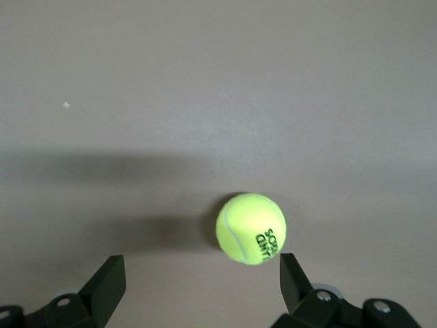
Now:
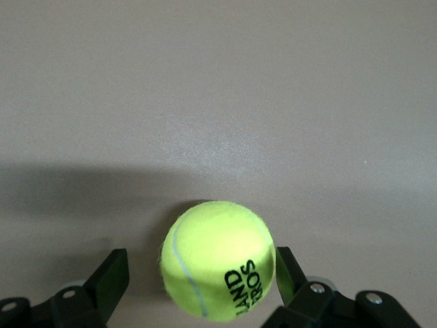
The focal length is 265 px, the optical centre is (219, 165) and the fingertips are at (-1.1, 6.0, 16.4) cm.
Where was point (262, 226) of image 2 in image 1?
[277, 209]
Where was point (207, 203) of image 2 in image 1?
[242, 195]
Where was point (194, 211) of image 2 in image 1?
[235, 201]
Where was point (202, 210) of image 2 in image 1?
[240, 200]
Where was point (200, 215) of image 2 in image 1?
[239, 203]
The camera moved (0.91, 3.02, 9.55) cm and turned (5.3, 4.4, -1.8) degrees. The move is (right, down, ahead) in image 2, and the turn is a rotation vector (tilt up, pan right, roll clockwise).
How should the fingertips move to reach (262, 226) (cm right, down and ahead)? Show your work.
Same point in image 1: (277, 209)
Lens distortion: small
Without the rotation = (277, 209) rotated by (-5.3, -4.4, 1.8) degrees = (255, 235)
Disparity in y = 235 - 226 = 9 px, too small to triangulate
Depth by eye: about 15.2 cm
Right of the camera = (x - centre x) * depth / focal length = (262 - 219) * 15.2 / 265 = 2.5 cm
Down from the camera = (y - centre y) * depth / focal length = (226 - 165) * 15.2 / 265 = 3.5 cm
From the fingertips = (right, down, depth) - fingertips = (2.5, 3.5, 15.2) - (-1.1, 6.0, 16.4) = (3.6, -2.5, -1.2) cm
Would closing now pinch that exact spot? no
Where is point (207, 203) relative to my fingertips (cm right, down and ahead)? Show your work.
Same point in image 1: (242, 195)
Lens distortion: small
Without the rotation = (242, 195) rotated by (-5.3, -4.4, 1.8) degrees = (220, 220)
Disparity in y = 220 - 203 = 17 px
Pixels from centre = 220 - 165 = 55 px
Depth = (focal length * move down - pixels from centre * move ahead) / disparity = (265 * 3.02 - 55 * 9.55) / 17 = (800.3 - 525.25) / 17 = 275.05 / 17 = 16.2 cm
Right of the camera = (x - centre x) * depth / focal length = (207 - 219) * 16.2 / 265 = -0.7 cm
Down from the camera = (y - centre y) * depth / focal length = (203 - 165) * 16.2 / 265 = 2.3 cm
From the fingertips = (right, down, depth) - fingertips = (-0.7, 2.3, 16.2) - (-1.1, 6.0, 16.4) = (0.4, -3.7, -0.2) cm
Would closing now pinch that exact spot? no
